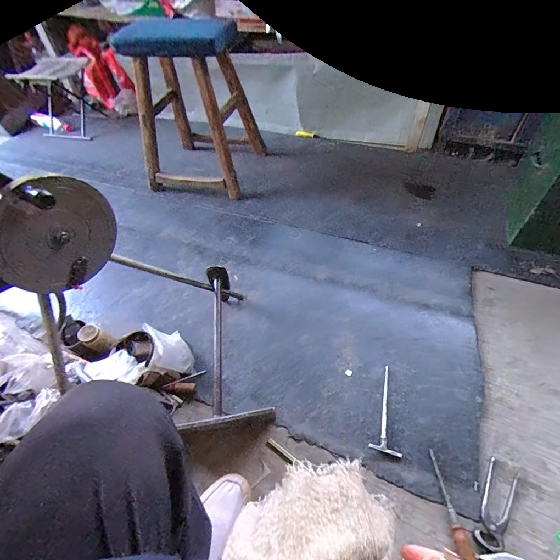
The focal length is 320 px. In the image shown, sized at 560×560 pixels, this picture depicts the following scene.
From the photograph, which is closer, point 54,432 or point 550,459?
point 54,432

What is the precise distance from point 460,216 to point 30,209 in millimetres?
1116

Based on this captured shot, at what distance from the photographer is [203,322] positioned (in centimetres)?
84.9

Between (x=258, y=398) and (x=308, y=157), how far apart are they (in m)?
0.975

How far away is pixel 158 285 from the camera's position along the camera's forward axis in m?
0.917

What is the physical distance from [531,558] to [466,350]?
0.376 meters

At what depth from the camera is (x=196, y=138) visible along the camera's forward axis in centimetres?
125.2

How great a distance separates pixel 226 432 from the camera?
2.136 ft

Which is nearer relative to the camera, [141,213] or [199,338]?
[199,338]

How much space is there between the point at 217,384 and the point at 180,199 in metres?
0.731

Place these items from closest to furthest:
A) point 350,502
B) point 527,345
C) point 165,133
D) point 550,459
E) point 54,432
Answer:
point 350,502 → point 54,432 → point 550,459 → point 527,345 → point 165,133

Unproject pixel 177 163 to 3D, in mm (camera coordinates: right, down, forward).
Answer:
(-395, -445, 1210)

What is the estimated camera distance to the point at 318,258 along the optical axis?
3.220 ft

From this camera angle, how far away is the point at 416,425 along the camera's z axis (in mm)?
663

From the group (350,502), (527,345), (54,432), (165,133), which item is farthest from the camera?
(165,133)

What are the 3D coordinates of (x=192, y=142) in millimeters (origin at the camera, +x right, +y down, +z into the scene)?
(-346, -543, 1245)

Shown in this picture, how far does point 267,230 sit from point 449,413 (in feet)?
2.333

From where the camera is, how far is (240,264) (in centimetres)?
95.3

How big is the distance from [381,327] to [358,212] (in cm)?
45.9

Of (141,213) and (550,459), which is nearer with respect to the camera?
(550,459)

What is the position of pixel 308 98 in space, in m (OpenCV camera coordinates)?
(0.107, -0.687, 1.192)

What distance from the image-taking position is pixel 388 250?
0.960 m

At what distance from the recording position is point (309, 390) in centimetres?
71.7
